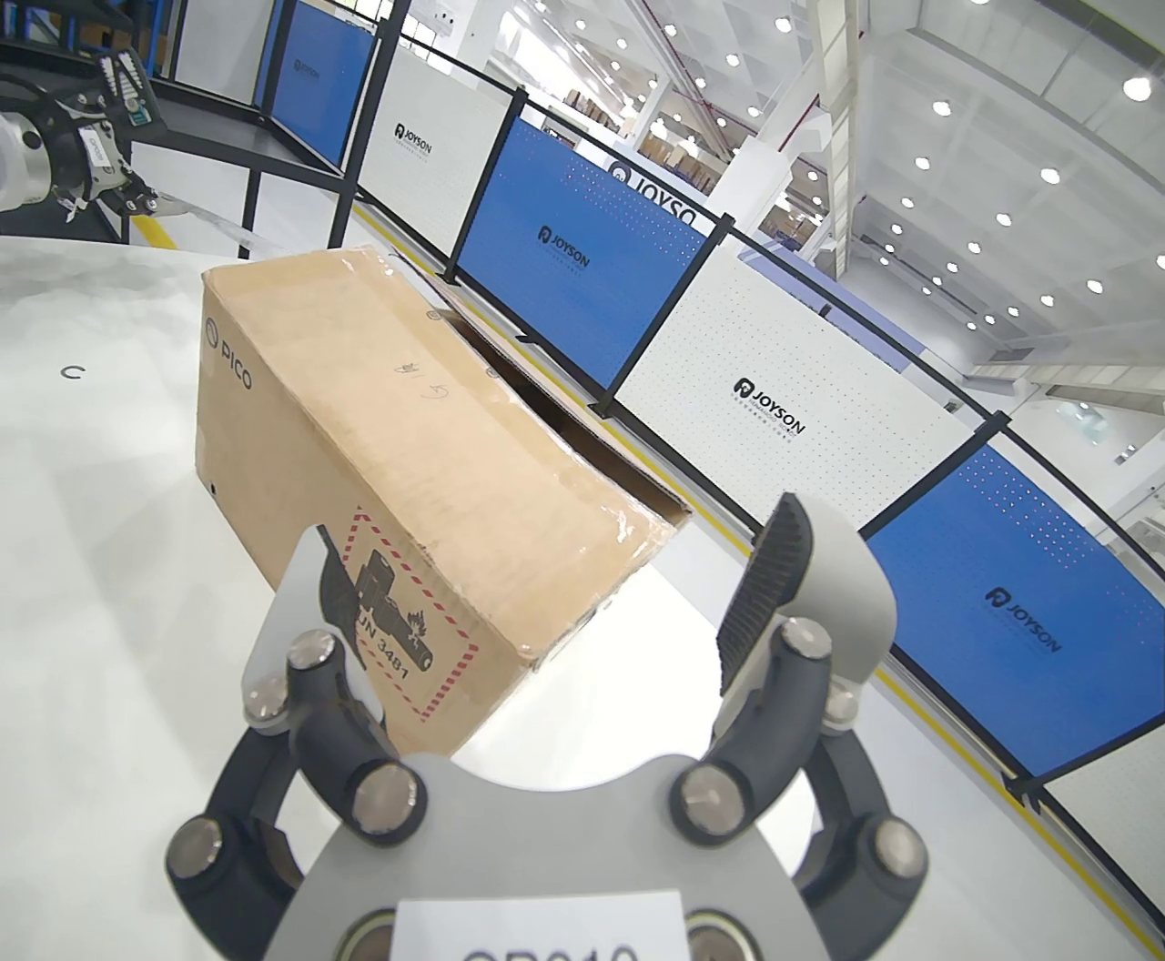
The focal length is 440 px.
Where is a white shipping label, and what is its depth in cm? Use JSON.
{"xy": [641, 925], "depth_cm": 4.6}
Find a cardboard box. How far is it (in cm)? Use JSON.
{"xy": [483, 521], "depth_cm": 21.4}
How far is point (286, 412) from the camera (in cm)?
22.8
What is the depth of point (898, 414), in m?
1.926
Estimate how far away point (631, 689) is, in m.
0.396
